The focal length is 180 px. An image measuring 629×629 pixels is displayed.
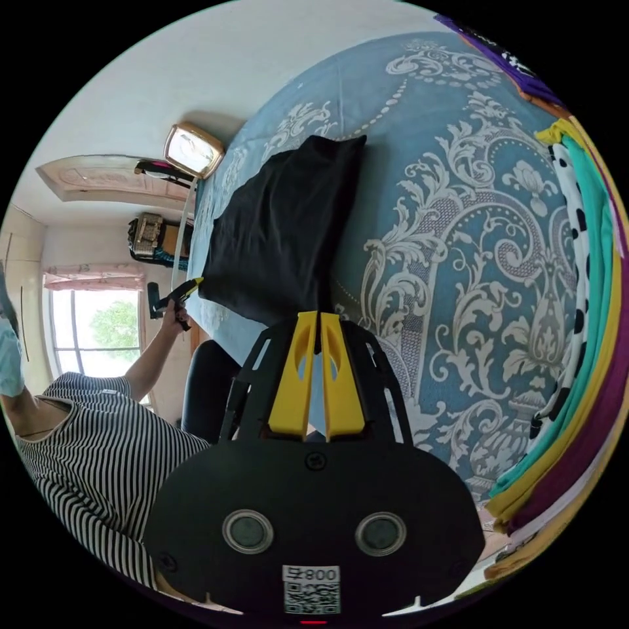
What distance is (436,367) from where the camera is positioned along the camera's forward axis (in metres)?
0.208

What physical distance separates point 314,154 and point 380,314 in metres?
0.374

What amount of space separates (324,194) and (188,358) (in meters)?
5.182

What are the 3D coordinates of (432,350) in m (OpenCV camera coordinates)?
(0.154, 0.039, 0.213)

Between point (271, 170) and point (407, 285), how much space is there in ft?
1.698

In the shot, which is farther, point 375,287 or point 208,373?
point 208,373

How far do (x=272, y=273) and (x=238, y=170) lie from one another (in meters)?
0.811

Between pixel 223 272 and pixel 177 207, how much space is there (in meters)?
3.191

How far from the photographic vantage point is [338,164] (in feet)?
0.924

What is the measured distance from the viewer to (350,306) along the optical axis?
1.008 ft

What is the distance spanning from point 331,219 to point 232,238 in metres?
0.547

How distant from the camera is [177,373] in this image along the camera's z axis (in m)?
3.815

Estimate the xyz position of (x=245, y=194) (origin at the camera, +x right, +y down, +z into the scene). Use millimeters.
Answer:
(-280, -498, 593)

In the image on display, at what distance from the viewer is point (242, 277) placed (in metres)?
0.579

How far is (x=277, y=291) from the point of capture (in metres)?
0.430

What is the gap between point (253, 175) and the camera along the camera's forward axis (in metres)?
0.604

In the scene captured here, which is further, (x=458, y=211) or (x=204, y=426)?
(x=204, y=426)

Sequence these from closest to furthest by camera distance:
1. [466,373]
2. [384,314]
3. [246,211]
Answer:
[466,373], [384,314], [246,211]

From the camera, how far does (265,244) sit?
0.481 meters

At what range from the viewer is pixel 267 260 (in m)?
0.468

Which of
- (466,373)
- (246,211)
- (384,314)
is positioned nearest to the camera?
(466,373)

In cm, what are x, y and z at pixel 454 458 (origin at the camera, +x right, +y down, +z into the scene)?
(19.5, 19.4, 16.9)
